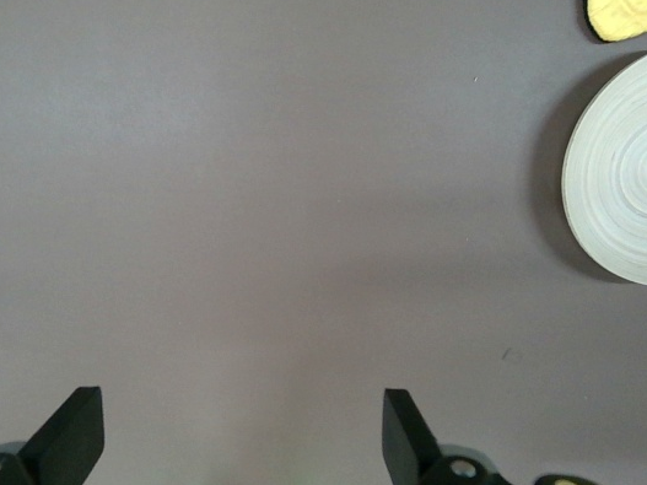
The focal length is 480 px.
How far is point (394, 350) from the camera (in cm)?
66.7
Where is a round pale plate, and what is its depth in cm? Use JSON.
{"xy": [610, 179], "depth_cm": 59.2}
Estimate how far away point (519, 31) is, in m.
0.59
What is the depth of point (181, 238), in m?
0.64
